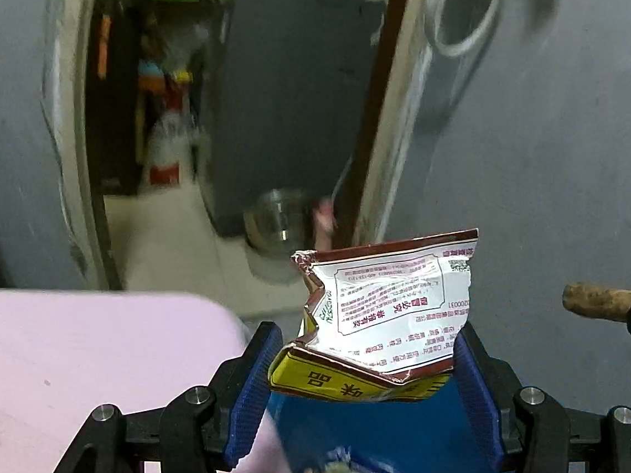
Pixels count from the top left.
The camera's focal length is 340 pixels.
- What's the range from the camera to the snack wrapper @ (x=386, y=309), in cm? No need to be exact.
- 11 centimetres
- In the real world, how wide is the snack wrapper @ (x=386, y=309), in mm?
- 53 millimetres
